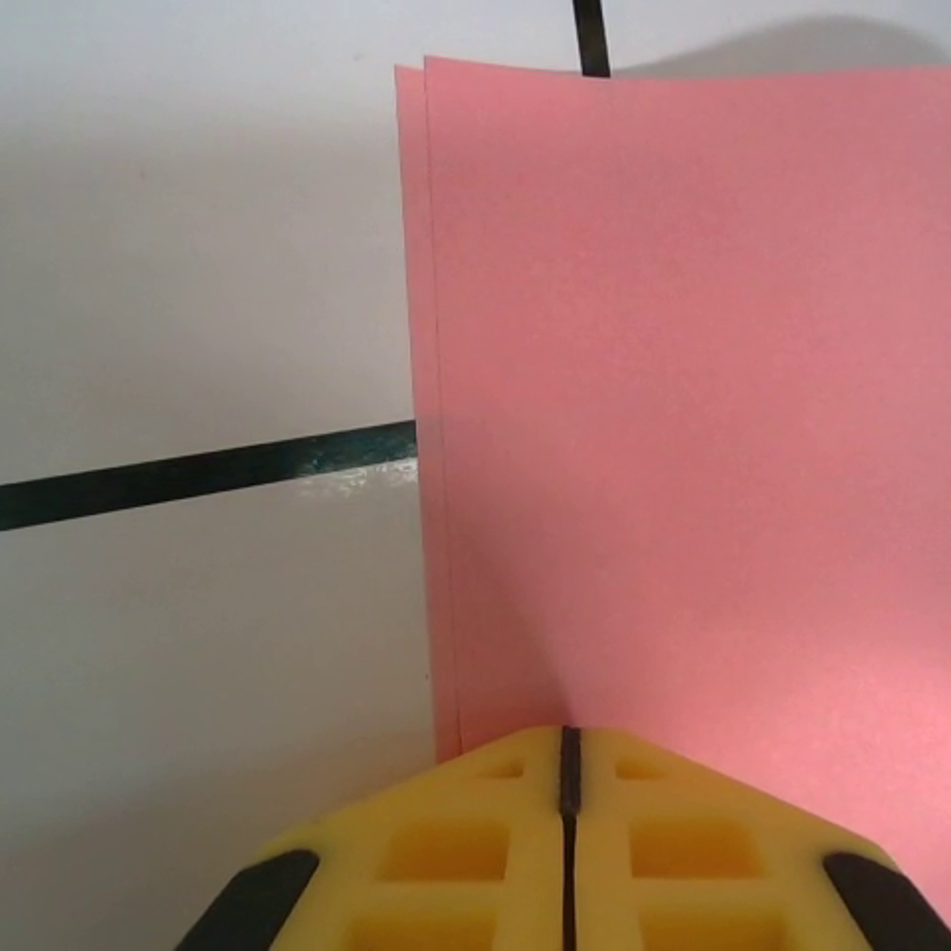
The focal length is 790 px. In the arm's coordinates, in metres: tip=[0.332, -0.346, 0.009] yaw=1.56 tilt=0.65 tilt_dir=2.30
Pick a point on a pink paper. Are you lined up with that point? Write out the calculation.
Pink paper: pixel (741, 345)
Spot straight below the gripper: (564, 760)
Offset right in the image ≈ 0.025 m
Offset up in the image ≈ 0.051 m
Image right, in the arm's axes = (cos(yaw), sin(yaw)) = (cos(1.56), sin(1.56)) = (0.011, 1.000)
Image up, in the arm's axes = (-sin(yaw), cos(yaw)) = (-1.000, 0.011)
Move = offset right · image right + offset up · image up = 0.025 · (0.011, 1.000) + 0.051 · (-1.000, 0.011) = (-0.051, 0.026) m
New position = tip + move = (0.332, -0.346) + (-0.051, 0.026) = (0.281, -0.320) m
Distance to move = √((-0.051)² + 0.026²) = 0.057 m
Lined up (within 0.02 m)? 0.057 ≥ 0.02, so no
